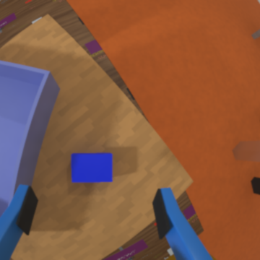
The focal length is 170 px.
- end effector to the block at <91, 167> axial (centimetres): 7
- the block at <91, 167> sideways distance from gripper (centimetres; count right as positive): -1
